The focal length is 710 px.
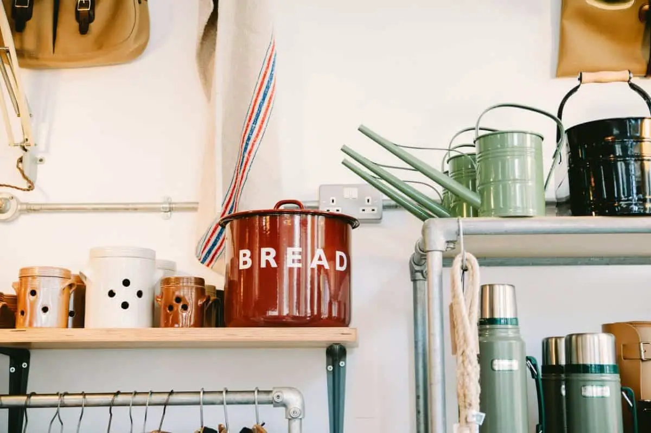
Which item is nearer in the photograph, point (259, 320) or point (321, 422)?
point (259, 320)

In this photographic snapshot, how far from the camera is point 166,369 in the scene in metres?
1.44

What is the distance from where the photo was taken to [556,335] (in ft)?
4.66

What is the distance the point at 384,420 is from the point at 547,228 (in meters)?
0.57

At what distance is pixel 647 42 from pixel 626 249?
1.63ft

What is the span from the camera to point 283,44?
1569 millimetres

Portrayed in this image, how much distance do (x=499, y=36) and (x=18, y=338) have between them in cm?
113

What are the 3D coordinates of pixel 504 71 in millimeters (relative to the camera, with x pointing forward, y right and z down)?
(1538, 388, -315)

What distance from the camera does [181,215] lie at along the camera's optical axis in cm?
150

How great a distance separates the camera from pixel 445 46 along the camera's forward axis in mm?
1553

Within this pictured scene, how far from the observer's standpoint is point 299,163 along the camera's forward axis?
4.97ft

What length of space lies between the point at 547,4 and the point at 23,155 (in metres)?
1.18

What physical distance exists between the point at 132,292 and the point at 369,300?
0.49 metres

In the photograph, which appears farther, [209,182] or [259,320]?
[209,182]

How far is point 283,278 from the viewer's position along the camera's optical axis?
3.62 feet

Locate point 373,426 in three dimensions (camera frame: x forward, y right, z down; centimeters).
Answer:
(140, 9, 41)

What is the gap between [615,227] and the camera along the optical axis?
104 centimetres

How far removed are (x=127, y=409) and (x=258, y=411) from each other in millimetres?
266

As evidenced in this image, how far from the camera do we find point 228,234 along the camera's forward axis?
1.17 meters

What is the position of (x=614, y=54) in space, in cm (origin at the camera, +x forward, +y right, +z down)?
(151, 61, -34)

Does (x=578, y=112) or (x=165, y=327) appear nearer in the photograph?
(x=165, y=327)
